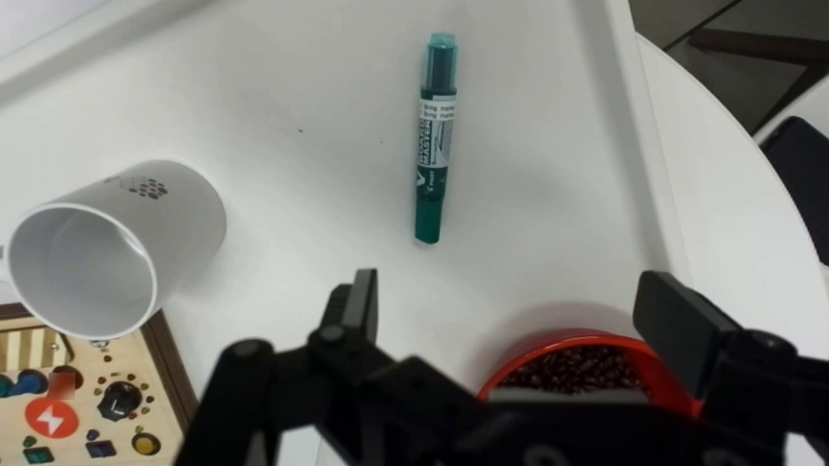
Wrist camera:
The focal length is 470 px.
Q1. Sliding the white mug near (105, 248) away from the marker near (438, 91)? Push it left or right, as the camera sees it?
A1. left

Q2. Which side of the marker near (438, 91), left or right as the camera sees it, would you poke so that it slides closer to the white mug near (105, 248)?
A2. right

